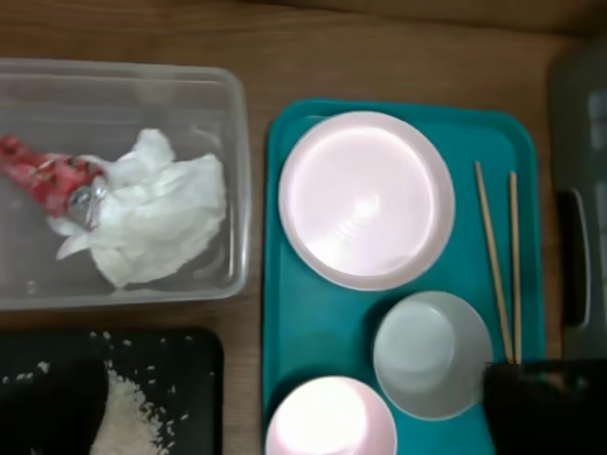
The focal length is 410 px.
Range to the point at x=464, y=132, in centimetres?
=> 47.1 cm
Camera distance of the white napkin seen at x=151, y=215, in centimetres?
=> 37.7 cm
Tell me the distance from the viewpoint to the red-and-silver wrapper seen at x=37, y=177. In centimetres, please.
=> 35.4 cm
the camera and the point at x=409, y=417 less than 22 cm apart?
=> no
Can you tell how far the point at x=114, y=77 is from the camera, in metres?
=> 0.325 m
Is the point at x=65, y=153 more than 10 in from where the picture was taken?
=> yes
